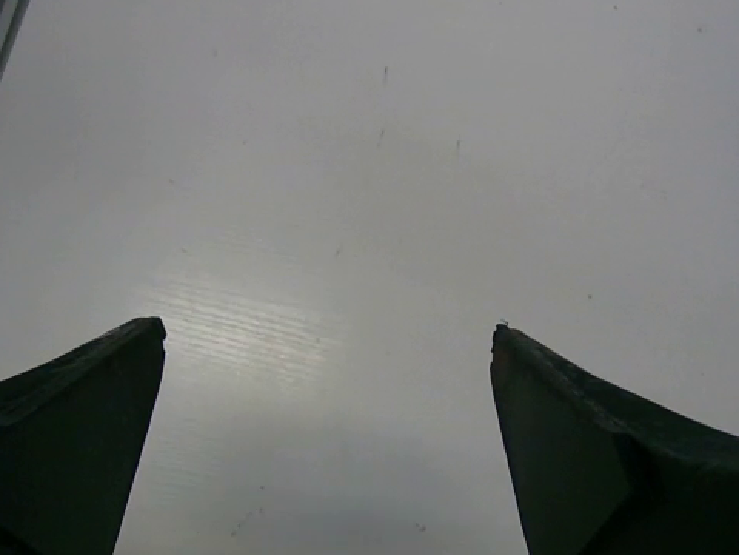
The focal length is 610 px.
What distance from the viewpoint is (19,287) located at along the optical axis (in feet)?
1.43

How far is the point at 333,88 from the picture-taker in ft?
1.64

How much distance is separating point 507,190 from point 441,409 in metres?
0.19

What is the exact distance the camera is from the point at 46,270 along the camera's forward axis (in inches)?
17.33

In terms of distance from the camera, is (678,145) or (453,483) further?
(678,145)

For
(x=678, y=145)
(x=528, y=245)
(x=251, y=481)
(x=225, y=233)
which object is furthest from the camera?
(x=678, y=145)

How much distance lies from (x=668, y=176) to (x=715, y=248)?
72mm

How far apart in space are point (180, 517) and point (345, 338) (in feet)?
0.57

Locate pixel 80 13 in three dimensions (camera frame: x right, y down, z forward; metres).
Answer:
(-0.237, -0.217, 0.481)

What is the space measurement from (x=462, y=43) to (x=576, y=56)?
10.4 centimetres

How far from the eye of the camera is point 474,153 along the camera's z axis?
505 millimetres

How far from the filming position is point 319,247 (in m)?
0.47

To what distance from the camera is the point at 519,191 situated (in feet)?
1.65

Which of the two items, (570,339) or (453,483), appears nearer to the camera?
(453,483)

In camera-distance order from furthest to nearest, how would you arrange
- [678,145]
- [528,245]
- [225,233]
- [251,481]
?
[678,145] > [528,245] > [225,233] > [251,481]

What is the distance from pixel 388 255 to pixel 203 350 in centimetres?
15.9

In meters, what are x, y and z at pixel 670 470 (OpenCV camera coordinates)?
(0.033, 0.021, 0.067)

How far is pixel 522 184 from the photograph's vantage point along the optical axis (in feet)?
1.66

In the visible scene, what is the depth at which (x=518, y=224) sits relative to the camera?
49.8 cm

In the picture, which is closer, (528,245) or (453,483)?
(453,483)

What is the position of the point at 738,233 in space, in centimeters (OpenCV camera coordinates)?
(31.6, -3.8, 52.4)

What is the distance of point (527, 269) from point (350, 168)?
6.45 inches

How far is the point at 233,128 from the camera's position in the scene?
48.0 cm
